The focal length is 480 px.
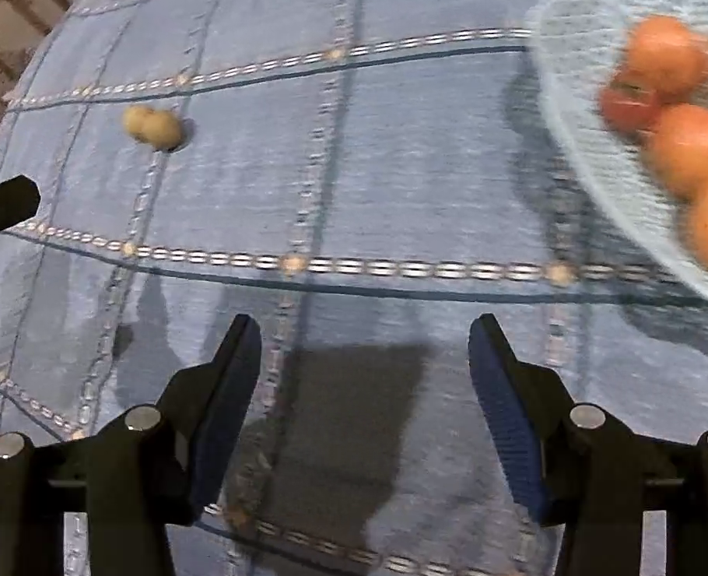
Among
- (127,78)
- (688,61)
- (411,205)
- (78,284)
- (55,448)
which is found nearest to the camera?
(55,448)

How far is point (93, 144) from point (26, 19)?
2.246 ft

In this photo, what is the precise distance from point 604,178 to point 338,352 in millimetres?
133

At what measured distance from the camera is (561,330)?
179mm

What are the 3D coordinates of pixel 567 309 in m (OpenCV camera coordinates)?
(0.085, 0.011, 0.180)

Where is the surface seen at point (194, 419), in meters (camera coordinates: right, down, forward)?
(-0.030, 0.026, 0.085)

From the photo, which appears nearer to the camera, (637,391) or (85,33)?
(637,391)

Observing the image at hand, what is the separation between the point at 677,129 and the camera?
0.471 ft

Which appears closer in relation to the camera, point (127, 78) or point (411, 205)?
point (411, 205)

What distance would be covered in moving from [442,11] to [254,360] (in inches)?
8.81

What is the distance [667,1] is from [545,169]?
0.389 ft

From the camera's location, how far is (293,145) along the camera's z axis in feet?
0.840

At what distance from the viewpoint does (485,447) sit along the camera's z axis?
0.180 m

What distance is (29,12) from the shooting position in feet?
2.168

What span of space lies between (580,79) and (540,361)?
4.65 inches

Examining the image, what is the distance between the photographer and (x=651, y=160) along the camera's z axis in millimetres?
161

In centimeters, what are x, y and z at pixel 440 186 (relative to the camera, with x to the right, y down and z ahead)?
(4.0, -4.6, 21.5)

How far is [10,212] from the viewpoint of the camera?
0.518 ft

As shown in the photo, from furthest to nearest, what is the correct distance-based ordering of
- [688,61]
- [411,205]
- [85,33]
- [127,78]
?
[85,33] > [127,78] > [411,205] > [688,61]

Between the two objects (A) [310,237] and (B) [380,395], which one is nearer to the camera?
(B) [380,395]

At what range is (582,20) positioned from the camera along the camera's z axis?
17.1 centimetres

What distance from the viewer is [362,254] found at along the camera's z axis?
223mm

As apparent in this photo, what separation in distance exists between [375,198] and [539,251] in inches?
3.23
